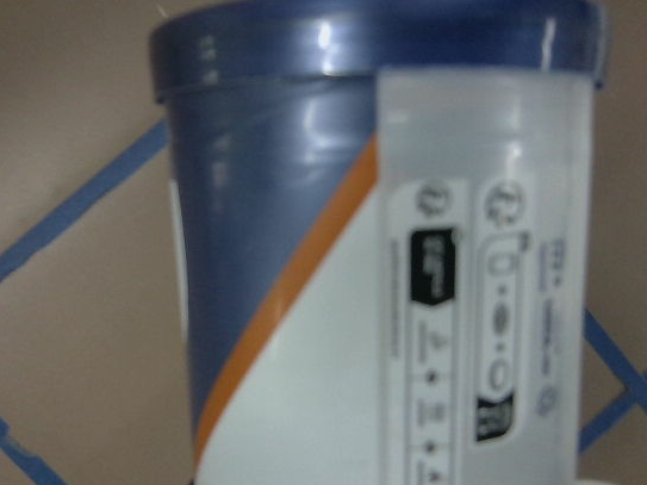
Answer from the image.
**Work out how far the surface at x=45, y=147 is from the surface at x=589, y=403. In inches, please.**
11.1 inches.

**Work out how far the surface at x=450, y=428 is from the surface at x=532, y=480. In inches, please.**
0.9 inches.

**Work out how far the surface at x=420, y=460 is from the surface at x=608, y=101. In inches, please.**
9.4 inches.

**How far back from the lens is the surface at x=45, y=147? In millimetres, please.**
238 millimetres.

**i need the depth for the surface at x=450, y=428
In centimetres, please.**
8.8 centimetres.

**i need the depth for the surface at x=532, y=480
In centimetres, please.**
9.8 centimetres.

